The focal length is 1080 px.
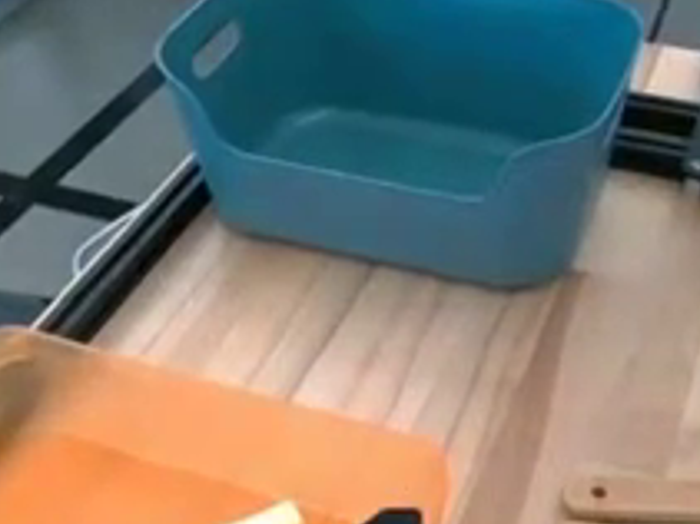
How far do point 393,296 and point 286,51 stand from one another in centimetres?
21.8

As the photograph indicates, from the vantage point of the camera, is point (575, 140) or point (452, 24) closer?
point (575, 140)

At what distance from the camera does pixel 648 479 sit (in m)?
0.535

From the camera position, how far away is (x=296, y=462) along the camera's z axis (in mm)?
525

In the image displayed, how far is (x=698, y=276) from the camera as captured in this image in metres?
0.662

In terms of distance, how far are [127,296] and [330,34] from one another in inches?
9.60

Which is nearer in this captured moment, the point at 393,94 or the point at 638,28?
the point at 638,28

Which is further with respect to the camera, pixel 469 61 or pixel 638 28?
pixel 469 61

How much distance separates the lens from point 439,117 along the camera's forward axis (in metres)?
0.788

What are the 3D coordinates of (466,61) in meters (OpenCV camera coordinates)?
(0.083, -0.137, 0.755)

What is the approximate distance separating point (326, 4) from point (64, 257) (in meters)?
1.429

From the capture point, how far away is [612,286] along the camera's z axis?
0.659 metres

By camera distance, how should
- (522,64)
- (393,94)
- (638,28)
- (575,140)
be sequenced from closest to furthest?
(575,140) → (638,28) → (522,64) → (393,94)

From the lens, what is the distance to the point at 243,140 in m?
0.764

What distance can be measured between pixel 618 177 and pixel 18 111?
2.008 metres

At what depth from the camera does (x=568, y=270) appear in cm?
67.3

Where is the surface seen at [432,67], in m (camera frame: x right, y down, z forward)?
(0.061, -0.135, 0.770)

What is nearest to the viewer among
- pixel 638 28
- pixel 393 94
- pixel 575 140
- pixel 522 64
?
pixel 575 140

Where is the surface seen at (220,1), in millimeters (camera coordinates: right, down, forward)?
(-80, -167, 734)

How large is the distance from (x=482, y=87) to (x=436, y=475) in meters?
0.356

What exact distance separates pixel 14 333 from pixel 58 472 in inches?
2.97

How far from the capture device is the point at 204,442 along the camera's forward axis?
55.0 cm

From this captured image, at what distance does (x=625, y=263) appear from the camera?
67.6cm
